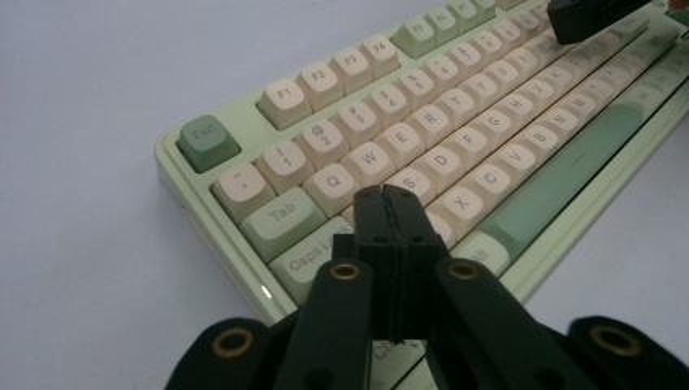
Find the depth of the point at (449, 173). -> The camera is separated from the point at (449, 173) by 0.145 m.
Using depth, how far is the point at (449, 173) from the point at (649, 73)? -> The Euclidean distance from the point at (449, 173) to the point at (649, 73) measures 0.153 m.
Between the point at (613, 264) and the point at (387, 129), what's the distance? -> The point at (613, 264) and the point at (387, 129) are 0.120 m apart.
